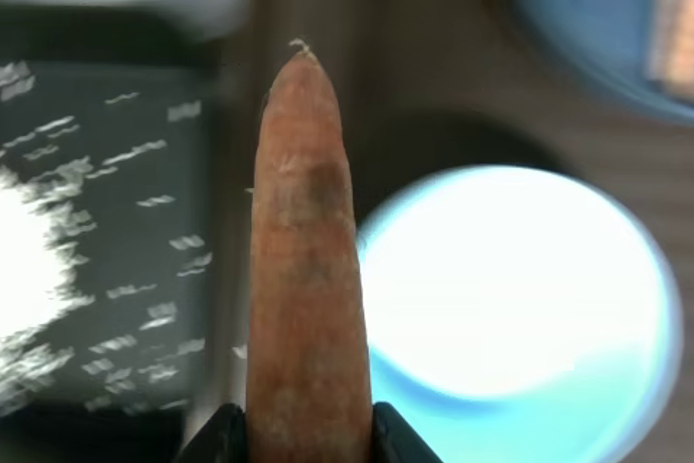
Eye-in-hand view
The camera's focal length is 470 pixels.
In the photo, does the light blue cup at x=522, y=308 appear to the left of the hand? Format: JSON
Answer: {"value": false}
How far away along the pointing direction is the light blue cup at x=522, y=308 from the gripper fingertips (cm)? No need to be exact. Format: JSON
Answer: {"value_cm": 11}
